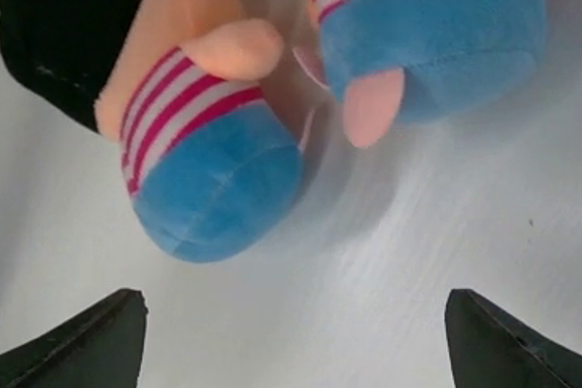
Sweeping right in the camera image, does the gripper travel away from or toward the toy?
Away from.
Viewed in portrait after a clockwise quarter-turn, does the toy lie toward the top or bottom?
Top.
